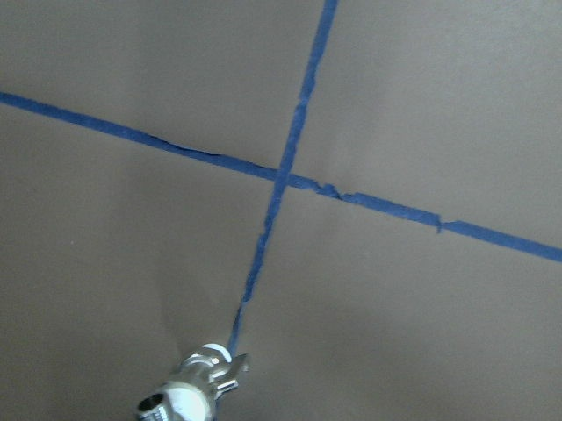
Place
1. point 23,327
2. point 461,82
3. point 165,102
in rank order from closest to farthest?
point 461,82 → point 165,102 → point 23,327

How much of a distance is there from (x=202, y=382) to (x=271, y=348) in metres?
0.076

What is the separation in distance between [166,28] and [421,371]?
339mm

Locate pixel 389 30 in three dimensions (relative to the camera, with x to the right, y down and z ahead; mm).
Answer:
(81, -136, 307)

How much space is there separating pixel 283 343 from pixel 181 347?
8.5cm

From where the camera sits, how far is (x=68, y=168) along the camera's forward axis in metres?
0.337

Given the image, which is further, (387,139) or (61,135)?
(61,135)

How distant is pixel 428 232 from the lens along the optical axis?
1.025ft

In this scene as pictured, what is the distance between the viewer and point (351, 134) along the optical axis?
31.4cm

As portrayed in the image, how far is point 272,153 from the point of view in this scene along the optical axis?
321 millimetres

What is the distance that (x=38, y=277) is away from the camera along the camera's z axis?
0.345m

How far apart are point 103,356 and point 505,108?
378 millimetres

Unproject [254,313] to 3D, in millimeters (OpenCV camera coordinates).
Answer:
(-23, 85, 329)

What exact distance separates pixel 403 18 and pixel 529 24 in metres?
0.091

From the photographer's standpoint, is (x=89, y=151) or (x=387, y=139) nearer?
(x=387, y=139)

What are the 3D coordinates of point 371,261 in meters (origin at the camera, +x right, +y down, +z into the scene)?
(0.070, 0.041, 0.318)

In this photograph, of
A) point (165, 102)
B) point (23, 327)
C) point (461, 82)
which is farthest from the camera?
point (23, 327)

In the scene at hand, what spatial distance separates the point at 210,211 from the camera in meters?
0.328

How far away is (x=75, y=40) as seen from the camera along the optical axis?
33.1cm

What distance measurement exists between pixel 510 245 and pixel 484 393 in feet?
0.386

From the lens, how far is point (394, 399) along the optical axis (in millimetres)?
322

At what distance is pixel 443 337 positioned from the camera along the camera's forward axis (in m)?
0.316

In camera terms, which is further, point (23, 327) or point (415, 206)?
point (23, 327)
